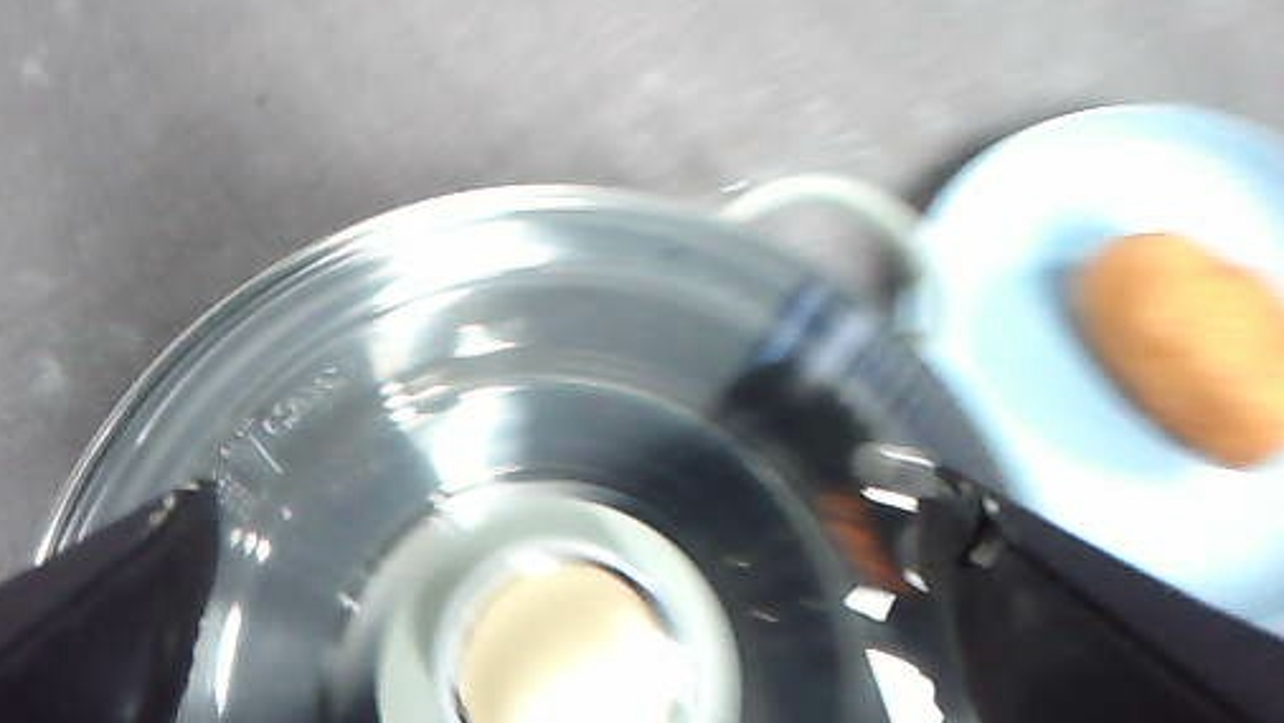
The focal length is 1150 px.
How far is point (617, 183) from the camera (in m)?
0.463
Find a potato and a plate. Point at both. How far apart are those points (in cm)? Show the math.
Potato: pixel (1196, 338), depth: about 39.0 cm
Plate: pixel (1262, 541), depth: about 41.7 cm
Difference in the image plane: about 8.4 cm
Depth difference = 41.7 - 39.0 = 2.7 cm
Distance = sqrt(difference in the image plane^2 + depth difference^2) = sqrt(8.4^2 + 2.7^2) = 8.8 cm
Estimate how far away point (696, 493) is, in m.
0.333
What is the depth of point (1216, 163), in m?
0.465
